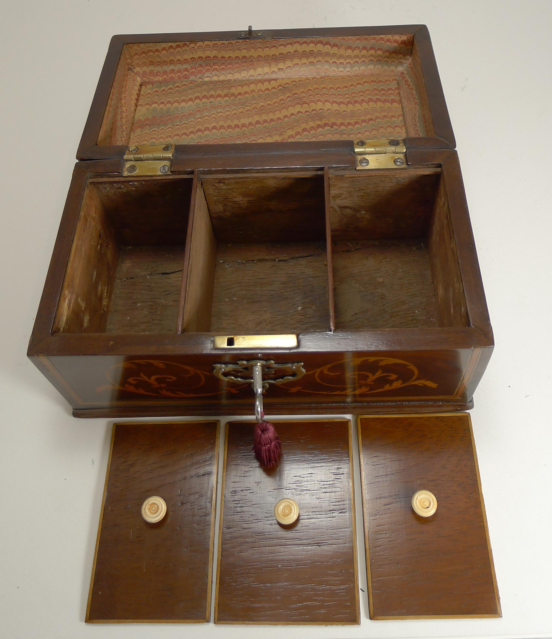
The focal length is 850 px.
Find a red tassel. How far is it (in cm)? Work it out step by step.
Position in the image: (266, 444)
Endpoints: (262, 413), (270, 468)
Apparent size = √((270 - 262)² + (468 - 413)²) = 56 px
True size ≈ 3.7 cm
Distance from the camera = focal length × true size / apparent size = 850 × 3.7 / 56 = 56.2 cm
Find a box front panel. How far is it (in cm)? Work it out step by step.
Position in the image: (289, 397)
Endpoints: (58, 384), (484, 365)
Apparent size = √((484 - 58)² + (384 - 365)²) = 426 px
True size ≈ 28.5 cm
Distance from the camera = focal length × true size / apparent size = 850 × 28.5 / 426 = 56.9 cm
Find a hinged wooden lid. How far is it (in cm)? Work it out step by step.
Position in the image: (269, 94)
Endpoints: (92, 101), (440, 89)
Apparent size = √((440 - 92)² + (101 - 89)²) = 348 px
True size ≈ 28.2 cm
Distance from the camera = focal length × true size / apparent size = 850 × 28.2 / 348 = 68.9 cm
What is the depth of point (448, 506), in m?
0.569
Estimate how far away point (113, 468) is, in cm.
59.2
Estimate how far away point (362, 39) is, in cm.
68.4
